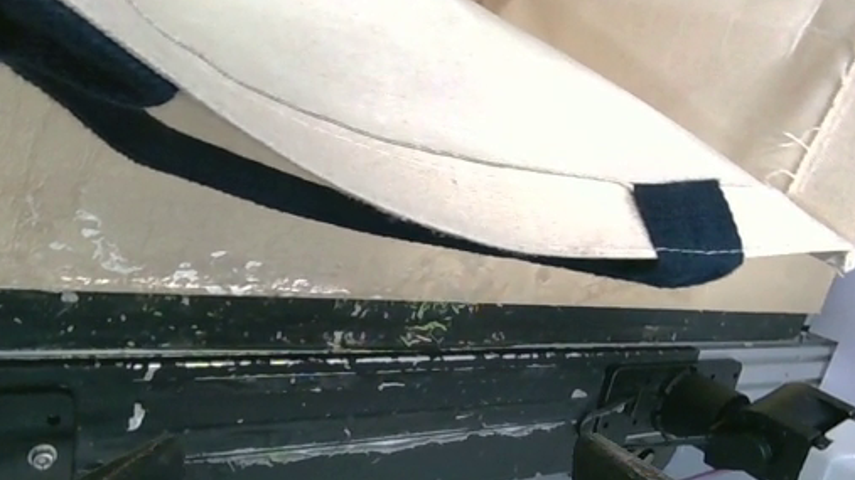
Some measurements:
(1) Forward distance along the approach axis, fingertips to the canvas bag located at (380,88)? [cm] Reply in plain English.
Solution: Around 8 cm forward.
